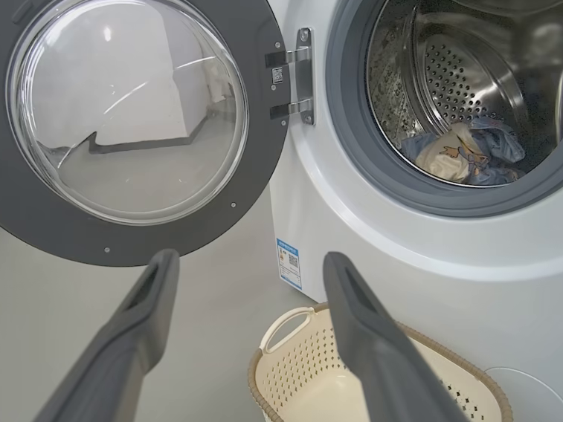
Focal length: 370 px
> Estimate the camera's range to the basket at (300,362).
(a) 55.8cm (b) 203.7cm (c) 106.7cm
a
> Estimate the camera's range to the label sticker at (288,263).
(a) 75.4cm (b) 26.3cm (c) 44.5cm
a
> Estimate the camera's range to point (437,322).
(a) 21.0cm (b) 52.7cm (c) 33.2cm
b
